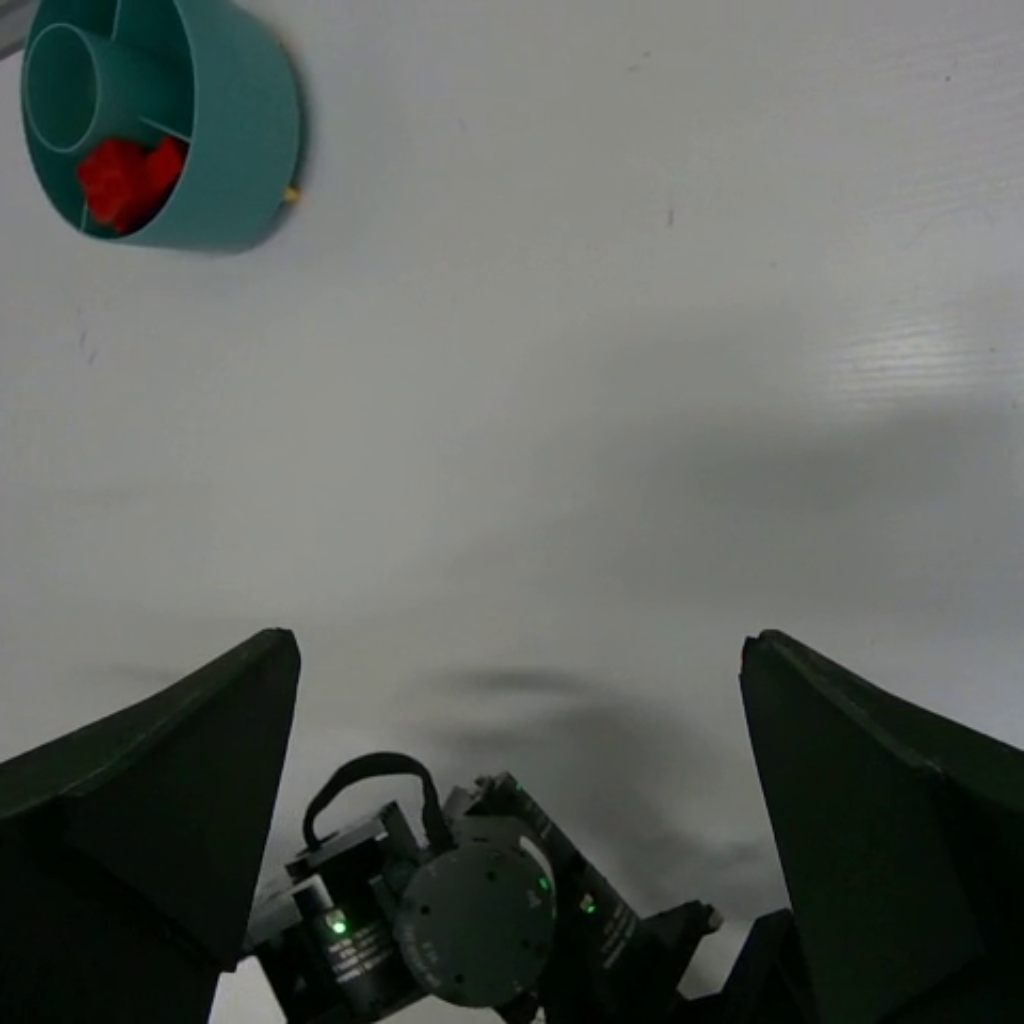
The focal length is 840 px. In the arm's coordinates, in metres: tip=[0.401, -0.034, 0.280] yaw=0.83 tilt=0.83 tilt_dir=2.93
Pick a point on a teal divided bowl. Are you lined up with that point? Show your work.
Teal divided bowl: pixel (114, 75)
Where the gripper would land if lowered straight down: (819, 478)
Error right in the image ≈ -0.336 m
Error up in the image ≈ 0.203 m
Image right, in the arm's axes = (cos(yaw), sin(yaw)) = (cos(0.83), sin(0.83)) = (0.675, 0.738)
Image up, in the arm's axes = (-sin(yaw), cos(yaw)) = (-0.738, 0.675)
Move = error right · image right + error up · image up = -0.336 · (0.675, 0.738) + 0.203 · (-0.738, 0.675) = (-0.377, -0.111) m
Target = tip + move = (0.401, -0.034) + (-0.377, -0.111) = (0.024, -0.145) m
Length of the move = √((-0.377)² + (-0.111)²) = 0.393 m
Lined up (within 0.02 m)? 0.393 ≥ 0.02, so no
